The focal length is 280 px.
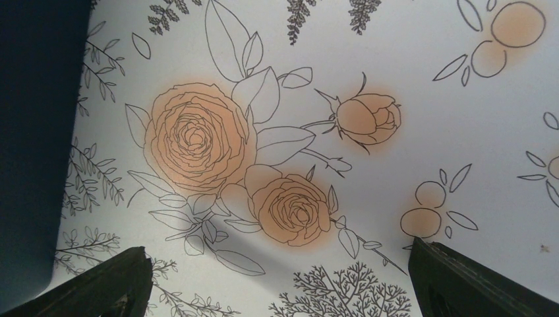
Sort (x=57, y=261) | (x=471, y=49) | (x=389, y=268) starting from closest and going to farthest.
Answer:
1. (x=471, y=49)
2. (x=389, y=268)
3. (x=57, y=261)

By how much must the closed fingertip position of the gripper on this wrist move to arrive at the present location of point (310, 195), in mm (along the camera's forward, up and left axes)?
(2, 22, -8)

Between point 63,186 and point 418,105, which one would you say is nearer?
point 418,105

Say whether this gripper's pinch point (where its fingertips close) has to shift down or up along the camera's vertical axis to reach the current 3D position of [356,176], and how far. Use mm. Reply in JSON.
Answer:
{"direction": "up", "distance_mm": 29}

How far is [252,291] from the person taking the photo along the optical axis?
0.364ft

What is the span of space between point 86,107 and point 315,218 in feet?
0.302

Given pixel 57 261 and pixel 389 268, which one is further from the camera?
pixel 57 261

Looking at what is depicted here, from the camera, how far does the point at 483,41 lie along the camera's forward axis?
7.7 centimetres

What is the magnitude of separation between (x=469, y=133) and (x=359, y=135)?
32 mm

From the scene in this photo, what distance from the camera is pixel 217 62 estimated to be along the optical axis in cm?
9.0

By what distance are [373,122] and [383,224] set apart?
3.5 cm

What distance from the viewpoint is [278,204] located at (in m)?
0.100

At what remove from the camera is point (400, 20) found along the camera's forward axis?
0.259 feet

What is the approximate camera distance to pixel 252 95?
0.091 m

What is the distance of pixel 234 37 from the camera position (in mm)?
88

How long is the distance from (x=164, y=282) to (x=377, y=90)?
4.35 inches

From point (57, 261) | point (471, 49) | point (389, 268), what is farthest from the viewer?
point (57, 261)

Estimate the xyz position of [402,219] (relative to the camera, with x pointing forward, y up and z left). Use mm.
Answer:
(94, -19, -40)

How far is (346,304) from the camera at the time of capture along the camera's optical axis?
0.346 ft

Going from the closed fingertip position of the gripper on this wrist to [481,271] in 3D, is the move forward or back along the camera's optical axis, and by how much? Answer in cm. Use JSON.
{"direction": "back", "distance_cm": 2.5}

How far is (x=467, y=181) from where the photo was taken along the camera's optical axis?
8.7 cm

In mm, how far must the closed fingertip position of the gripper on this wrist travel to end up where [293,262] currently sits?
10

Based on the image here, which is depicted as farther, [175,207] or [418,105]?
[175,207]

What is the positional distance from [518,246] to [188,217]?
0.113 metres

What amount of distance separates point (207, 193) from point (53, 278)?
9.0 cm

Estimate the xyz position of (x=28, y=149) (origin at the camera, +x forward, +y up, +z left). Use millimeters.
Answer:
(90, 4, 81)

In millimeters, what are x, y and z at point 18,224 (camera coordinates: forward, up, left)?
(98, -22, 92)
